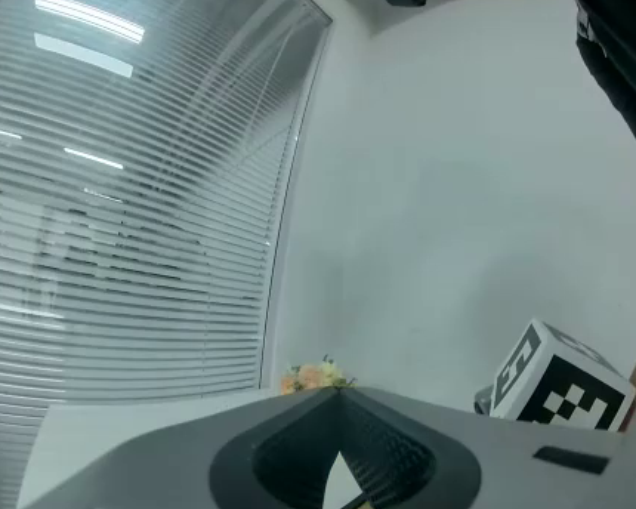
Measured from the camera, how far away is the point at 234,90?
0.60m

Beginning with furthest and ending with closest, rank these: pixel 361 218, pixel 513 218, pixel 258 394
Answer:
1. pixel 361 218
2. pixel 258 394
3. pixel 513 218

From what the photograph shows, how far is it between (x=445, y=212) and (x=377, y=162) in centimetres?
32.8

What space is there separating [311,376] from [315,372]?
0.059 ft

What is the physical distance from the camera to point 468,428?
52 mm

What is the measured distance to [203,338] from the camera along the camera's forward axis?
1.706ft

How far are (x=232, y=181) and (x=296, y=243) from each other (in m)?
0.28

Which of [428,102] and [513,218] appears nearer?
[513,218]

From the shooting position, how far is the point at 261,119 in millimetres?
670

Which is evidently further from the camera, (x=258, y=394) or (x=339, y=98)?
(x=339, y=98)

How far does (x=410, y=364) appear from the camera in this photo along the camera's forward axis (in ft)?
1.92

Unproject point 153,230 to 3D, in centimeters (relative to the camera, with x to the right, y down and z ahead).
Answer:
(-37.1, -6.1, 45.5)

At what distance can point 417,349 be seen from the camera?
580mm

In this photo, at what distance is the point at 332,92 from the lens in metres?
0.94

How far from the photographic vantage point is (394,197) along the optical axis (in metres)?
0.72

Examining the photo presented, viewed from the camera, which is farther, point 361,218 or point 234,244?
point 361,218

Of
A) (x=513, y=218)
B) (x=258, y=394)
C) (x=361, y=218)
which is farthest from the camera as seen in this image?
(x=361, y=218)

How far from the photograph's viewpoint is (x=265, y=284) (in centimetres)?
67.9

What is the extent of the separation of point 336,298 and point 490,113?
32.80 inches

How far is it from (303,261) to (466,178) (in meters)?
0.59

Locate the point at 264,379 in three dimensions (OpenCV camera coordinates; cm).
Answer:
(-17.9, 39.1, 64.0)

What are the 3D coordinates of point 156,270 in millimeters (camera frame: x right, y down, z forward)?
(-365, 28, 455)

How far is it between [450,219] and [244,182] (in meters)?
0.61
